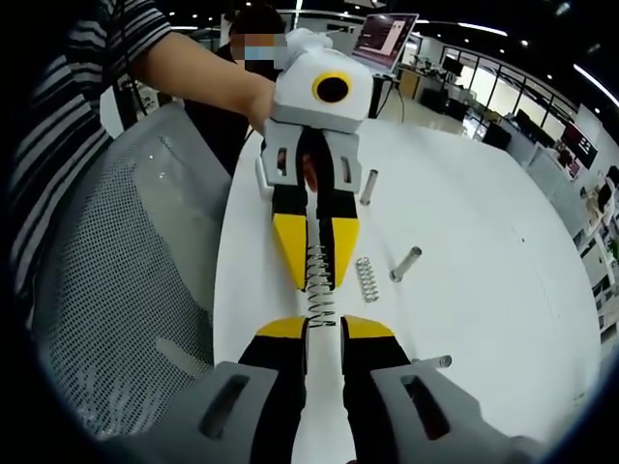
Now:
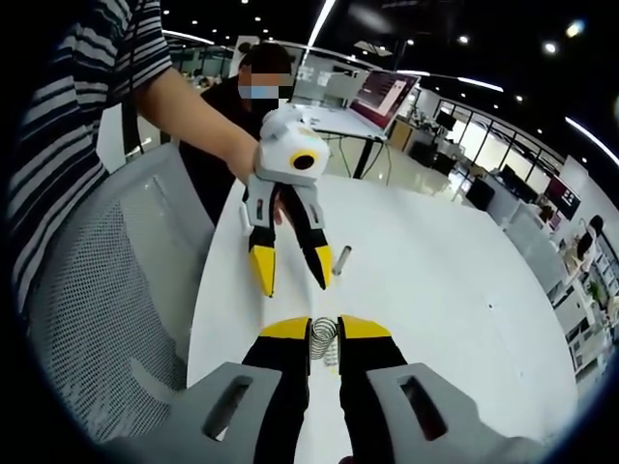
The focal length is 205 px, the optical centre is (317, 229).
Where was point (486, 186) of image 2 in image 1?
[502, 130]
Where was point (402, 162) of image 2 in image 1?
[415, 109]
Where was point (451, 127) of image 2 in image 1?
[459, 72]
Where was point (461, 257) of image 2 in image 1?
[488, 189]
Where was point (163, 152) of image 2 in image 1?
[167, 110]
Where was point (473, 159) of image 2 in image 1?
[486, 105]
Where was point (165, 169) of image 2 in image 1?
[172, 125]
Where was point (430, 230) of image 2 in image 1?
[454, 163]
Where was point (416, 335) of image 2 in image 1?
[456, 264]
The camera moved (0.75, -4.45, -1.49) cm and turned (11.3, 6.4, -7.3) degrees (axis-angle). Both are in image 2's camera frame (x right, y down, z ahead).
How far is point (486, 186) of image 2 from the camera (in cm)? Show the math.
Match in image 1: (502, 130)
Lens distortion: too large to triangulate
Depth by eye ≈ 316.8 cm
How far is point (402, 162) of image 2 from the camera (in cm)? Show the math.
Match in image 1: (415, 109)
Lens distortion: too large to triangulate
Depth by eye ≈ 390.2 cm
